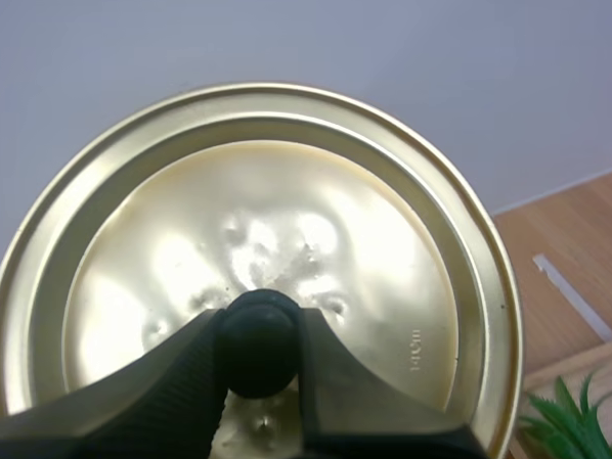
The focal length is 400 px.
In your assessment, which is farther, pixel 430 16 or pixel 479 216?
pixel 430 16

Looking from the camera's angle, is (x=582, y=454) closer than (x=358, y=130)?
No

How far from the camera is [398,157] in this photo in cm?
14.2

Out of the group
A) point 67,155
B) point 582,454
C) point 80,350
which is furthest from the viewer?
point 582,454

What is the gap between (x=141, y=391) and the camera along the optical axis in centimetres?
7.0

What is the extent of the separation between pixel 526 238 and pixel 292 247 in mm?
332

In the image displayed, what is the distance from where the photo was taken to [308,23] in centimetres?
18.5

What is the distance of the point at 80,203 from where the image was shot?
0.445ft

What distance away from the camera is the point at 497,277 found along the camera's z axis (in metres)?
0.135

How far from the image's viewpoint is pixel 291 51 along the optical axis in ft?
0.635

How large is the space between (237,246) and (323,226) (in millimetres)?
31

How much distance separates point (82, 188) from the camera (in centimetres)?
13.6

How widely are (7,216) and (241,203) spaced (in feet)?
0.508

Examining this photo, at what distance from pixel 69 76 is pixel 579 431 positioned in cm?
32.7

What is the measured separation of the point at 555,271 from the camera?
14.30 inches

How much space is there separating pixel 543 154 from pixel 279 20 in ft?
0.931

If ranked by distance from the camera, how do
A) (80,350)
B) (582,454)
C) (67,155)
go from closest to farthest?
(80,350), (67,155), (582,454)

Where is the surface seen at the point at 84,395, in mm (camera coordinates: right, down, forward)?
(-39, 29, 69)

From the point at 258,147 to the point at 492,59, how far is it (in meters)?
0.179

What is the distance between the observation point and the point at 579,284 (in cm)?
35.3

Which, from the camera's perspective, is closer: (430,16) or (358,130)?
(358,130)

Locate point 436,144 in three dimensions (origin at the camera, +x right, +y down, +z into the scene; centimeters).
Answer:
(9.5, -6.2, 28.9)

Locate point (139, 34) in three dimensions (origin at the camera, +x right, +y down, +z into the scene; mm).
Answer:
(-70, -82, 164)
